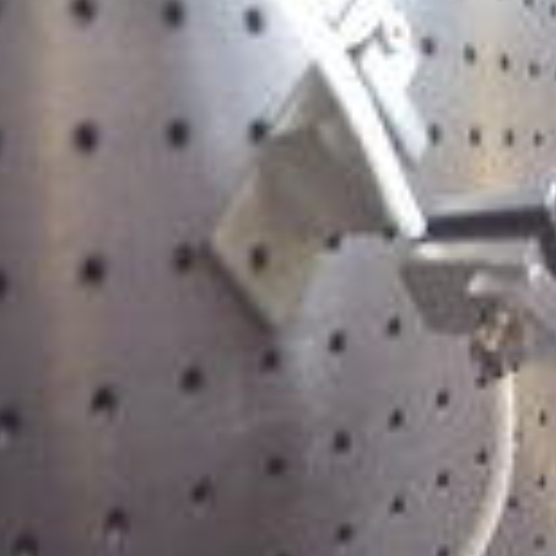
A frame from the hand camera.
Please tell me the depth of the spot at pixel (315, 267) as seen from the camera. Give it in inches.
It's roughly 6.6 in from the lens.
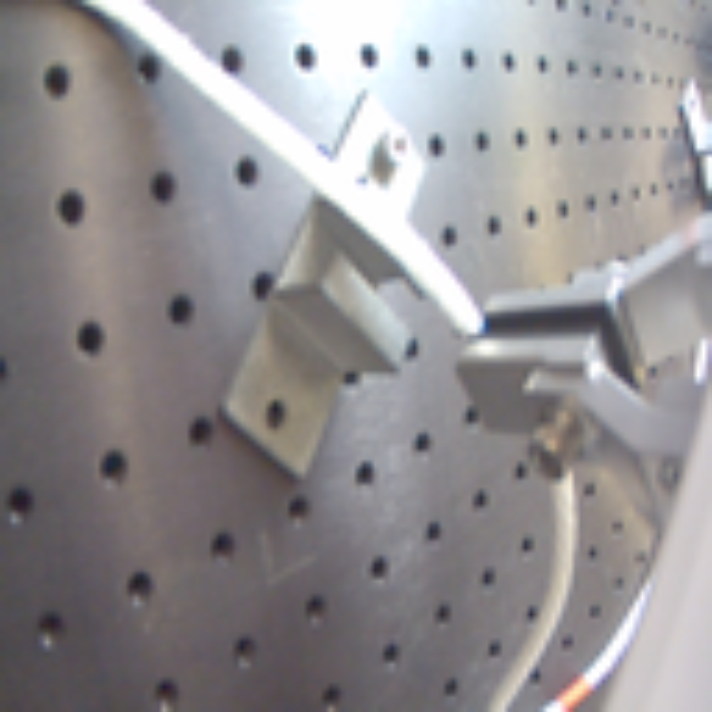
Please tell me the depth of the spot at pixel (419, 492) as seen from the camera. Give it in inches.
It's roughly 7.6 in from the lens.
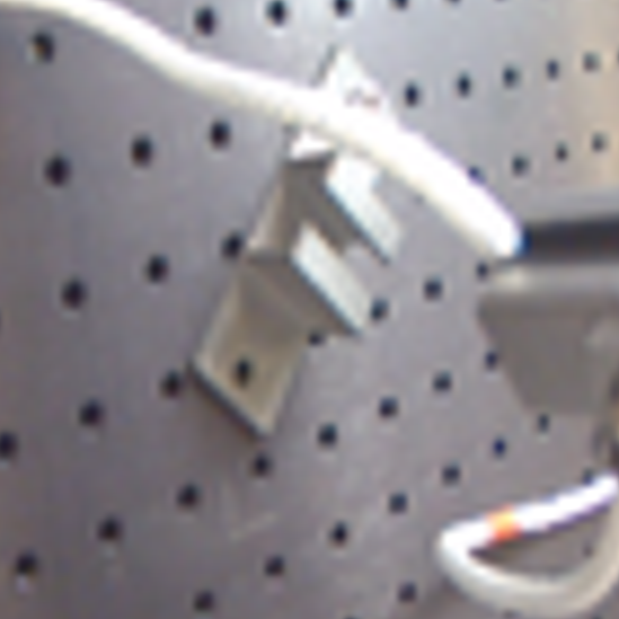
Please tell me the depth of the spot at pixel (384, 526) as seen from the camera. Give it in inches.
It's roughly 11.7 in from the lens.
